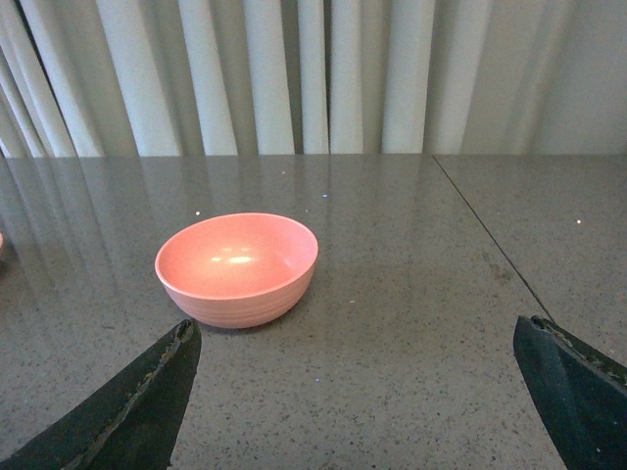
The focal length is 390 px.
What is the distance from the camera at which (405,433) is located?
0.239 metres

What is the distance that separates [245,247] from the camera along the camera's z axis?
0.395 m

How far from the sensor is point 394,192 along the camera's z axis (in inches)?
22.12

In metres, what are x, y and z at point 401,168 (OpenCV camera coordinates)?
(0.143, -0.117, 0.641)

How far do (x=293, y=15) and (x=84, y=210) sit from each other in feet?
1.393

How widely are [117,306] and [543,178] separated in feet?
2.001

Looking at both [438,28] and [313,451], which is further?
[438,28]

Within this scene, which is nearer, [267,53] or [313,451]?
[313,451]

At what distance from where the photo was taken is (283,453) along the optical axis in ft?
0.753

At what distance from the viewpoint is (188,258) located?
0.363 meters

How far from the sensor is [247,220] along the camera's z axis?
1.273 feet

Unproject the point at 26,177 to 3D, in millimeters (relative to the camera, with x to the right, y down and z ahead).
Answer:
(-468, -101, 630)

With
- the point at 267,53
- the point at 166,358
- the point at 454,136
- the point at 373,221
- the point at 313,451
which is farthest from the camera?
the point at 454,136

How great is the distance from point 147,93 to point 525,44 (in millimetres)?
635

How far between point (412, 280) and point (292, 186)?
274 mm

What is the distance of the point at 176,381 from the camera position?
0.086 m

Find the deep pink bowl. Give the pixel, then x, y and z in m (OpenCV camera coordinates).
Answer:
(238, 267), at (-0.075, 0.028, 0.391)

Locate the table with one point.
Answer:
(490,245)

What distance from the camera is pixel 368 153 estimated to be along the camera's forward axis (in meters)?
0.735
